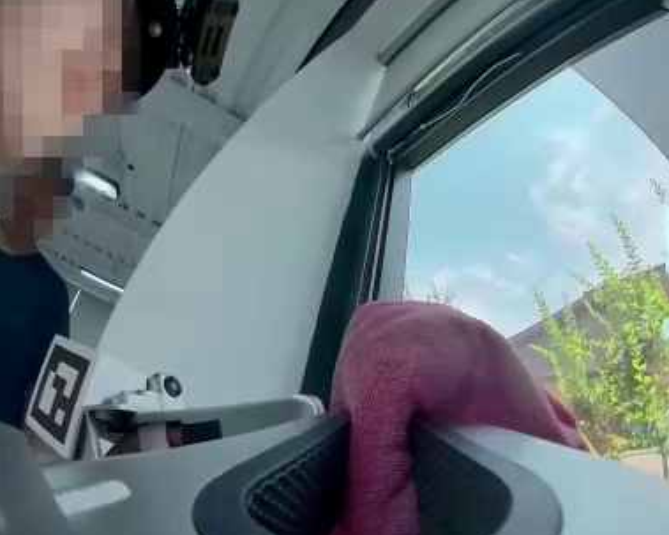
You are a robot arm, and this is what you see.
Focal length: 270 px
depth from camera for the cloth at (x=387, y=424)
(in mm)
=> I'd say 89 millimetres.
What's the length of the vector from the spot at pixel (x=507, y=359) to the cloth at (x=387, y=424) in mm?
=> Estimated: 56 millimetres.
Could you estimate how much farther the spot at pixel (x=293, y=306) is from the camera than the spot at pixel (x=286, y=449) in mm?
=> Roughly 301 millimetres farther from the camera.
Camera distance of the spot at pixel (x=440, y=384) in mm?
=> Approximately 90 millimetres.
